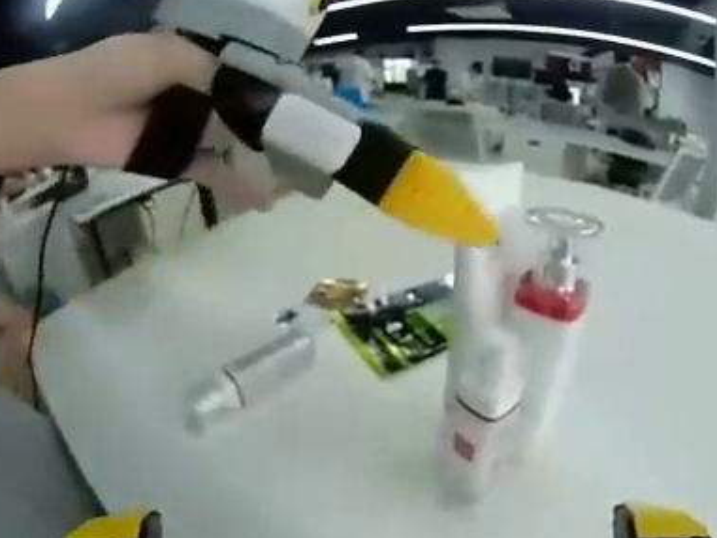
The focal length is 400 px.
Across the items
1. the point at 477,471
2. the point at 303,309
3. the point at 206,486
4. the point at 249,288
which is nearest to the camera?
the point at 477,471

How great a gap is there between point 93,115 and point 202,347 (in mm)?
303

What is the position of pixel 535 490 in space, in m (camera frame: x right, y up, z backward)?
(0.116, -0.142, -0.213)

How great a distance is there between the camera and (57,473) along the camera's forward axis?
0.248m

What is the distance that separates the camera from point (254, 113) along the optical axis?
14.6cm

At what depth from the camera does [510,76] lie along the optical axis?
424.1 centimetres

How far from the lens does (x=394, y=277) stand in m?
0.502

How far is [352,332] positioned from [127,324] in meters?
0.304

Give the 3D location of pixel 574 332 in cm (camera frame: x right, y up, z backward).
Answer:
(11.4, -3.0, -18.7)

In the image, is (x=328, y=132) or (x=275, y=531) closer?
(x=328, y=132)

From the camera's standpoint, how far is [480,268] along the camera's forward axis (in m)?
0.197

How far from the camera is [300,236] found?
666mm

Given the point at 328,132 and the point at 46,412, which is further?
the point at 46,412

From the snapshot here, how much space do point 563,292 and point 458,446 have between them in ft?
0.333

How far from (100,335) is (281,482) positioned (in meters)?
0.355

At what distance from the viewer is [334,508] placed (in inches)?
8.61

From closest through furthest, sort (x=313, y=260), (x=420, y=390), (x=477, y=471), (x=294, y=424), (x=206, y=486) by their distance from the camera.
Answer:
(x=477, y=471) < (x=206, y=486) < (x=294, y=424) < (x=420, y=390) < (x=313, y=260)

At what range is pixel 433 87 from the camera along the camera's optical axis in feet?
15.669

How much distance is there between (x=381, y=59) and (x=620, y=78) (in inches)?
116.47

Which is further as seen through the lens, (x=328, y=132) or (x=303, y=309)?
(x=303, y=309)

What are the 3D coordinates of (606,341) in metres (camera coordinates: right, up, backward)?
(0.255, -0.066, -0.350)

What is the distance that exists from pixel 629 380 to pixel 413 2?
17.834 ft

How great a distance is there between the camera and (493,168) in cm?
19.4
